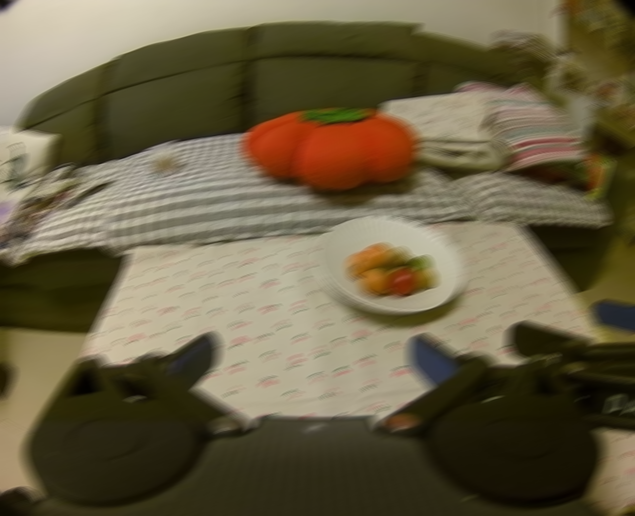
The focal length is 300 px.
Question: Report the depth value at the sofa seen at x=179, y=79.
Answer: 78 cm

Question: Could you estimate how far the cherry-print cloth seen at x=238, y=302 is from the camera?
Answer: 40 cm

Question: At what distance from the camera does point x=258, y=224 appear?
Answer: 50 cm

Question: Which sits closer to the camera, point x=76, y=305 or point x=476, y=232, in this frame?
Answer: point x=476, y=232

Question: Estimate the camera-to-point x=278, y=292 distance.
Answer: 41 cm

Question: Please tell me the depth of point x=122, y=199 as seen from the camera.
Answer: 52 cm

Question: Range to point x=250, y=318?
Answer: 38 cm

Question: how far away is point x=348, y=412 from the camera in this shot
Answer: 28 cm

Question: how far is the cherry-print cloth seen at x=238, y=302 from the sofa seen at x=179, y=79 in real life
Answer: 86 cm

